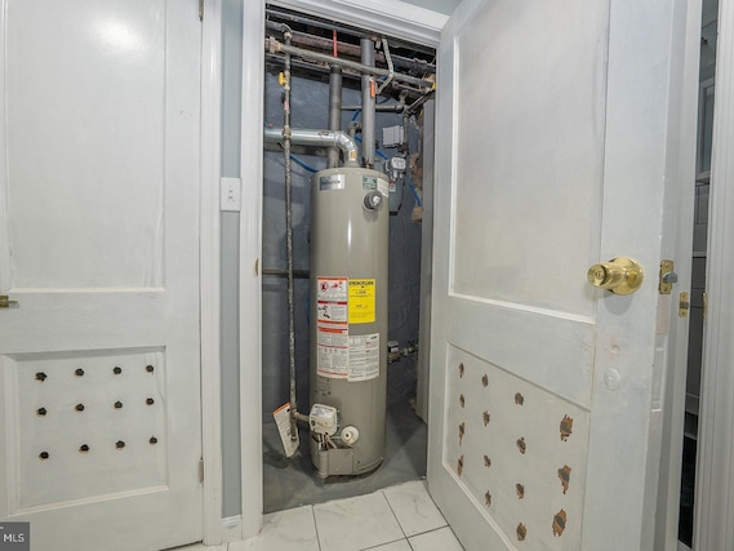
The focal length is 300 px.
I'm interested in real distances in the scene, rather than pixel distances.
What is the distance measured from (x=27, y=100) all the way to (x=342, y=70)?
4.19 feet

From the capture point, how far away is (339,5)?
1.00 meters

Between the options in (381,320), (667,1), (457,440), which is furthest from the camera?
(381,320)

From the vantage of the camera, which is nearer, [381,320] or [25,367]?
[25,367]

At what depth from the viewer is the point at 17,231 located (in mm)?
777

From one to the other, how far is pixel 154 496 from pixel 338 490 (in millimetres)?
668

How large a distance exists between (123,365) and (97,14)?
101 centimetres

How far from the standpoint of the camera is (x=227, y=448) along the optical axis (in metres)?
0.97

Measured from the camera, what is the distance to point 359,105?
1.84 metres

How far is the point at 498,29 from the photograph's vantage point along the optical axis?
85 centimetres

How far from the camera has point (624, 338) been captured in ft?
1.80

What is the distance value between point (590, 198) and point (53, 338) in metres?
1.39

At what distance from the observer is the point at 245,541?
3.23 feet

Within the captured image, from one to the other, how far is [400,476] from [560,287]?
1124 millimetres

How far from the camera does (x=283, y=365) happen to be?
1.77 metres

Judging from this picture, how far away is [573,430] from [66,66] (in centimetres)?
156

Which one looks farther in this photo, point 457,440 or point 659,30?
point 457,440

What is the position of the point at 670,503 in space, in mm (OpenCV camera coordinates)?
(565, 428, 591)

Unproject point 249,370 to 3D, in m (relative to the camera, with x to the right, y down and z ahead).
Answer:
(-0.39, 0.32, 0.97)

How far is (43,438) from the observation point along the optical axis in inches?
32.4

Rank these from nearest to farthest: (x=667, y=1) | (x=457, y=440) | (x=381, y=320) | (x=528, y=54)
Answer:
(x=667, y=1), (x=528, y=54), (x=457, y=440), (x=381, y=320)

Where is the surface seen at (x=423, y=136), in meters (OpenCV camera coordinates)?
(0.35, -0.87, 1.89)

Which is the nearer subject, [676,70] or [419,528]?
[676,70]
